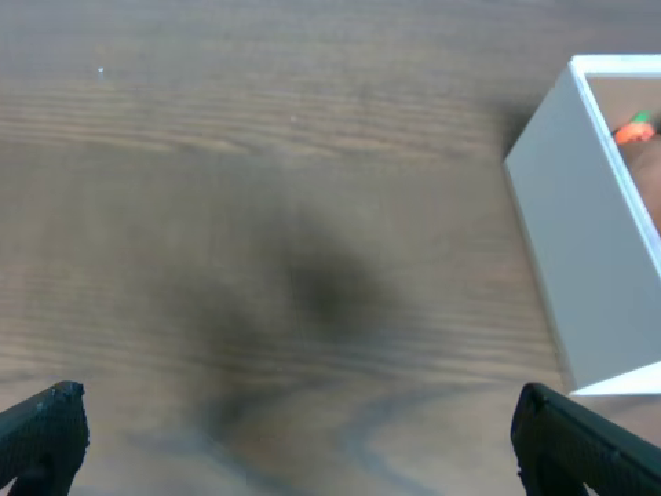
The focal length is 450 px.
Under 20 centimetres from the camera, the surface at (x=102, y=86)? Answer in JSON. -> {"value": false}
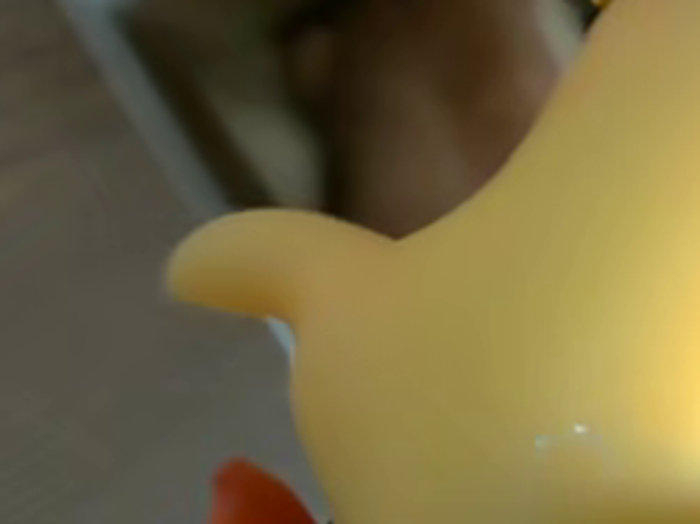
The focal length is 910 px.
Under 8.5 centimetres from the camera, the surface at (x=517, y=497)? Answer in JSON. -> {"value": true}
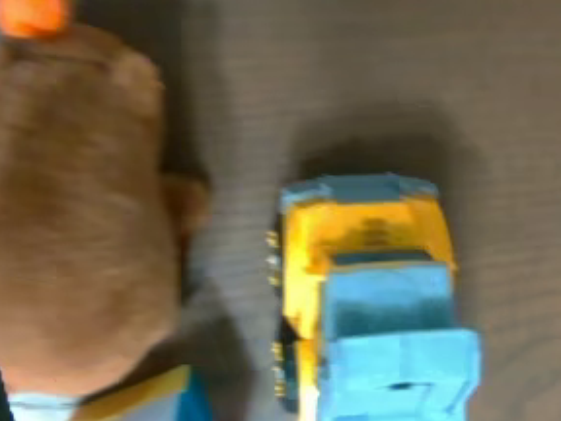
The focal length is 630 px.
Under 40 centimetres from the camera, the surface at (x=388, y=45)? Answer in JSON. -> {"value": true}
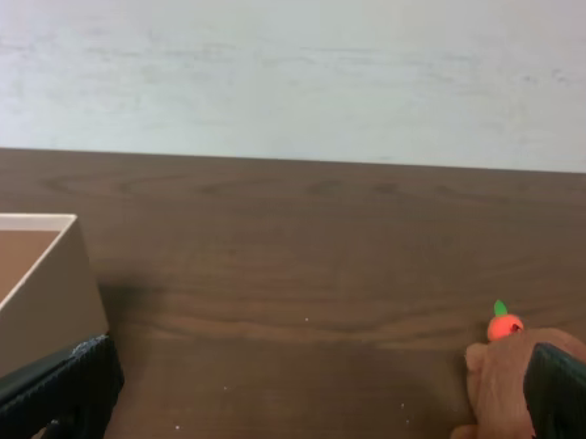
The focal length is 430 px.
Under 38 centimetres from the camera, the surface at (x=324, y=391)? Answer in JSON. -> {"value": true}
